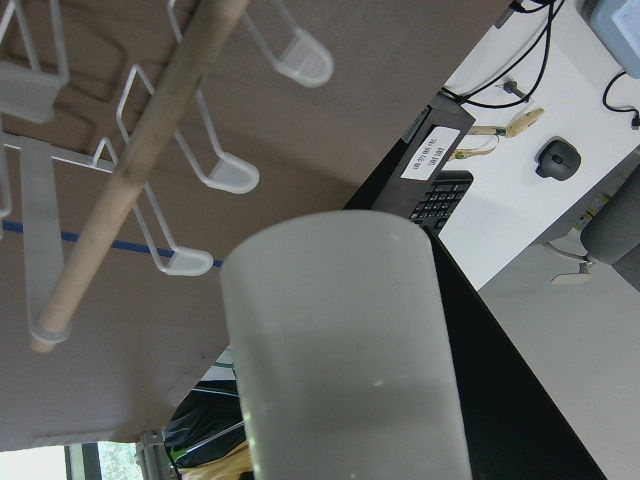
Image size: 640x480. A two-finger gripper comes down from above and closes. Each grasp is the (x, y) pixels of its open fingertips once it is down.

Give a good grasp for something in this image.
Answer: [[128, 235], [205, 249]]

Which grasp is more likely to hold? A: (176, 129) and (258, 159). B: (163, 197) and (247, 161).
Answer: A

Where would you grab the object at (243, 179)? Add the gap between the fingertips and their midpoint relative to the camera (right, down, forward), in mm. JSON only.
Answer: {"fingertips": [[166, 162], [256, 125]], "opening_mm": 51, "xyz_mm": [-59, -51, 248]}

